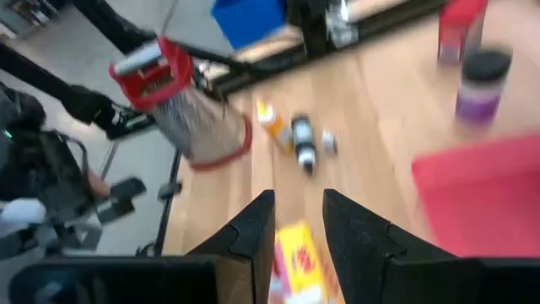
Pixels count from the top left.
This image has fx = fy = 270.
For alignment with the small bottle seen at (302, 131), the direction of travel is right.
Ignoring sideways offset, the small bottle seen at (302, 131) is ahead of the fingertips along the gripper's pointing direction by 35.3 centimetres.
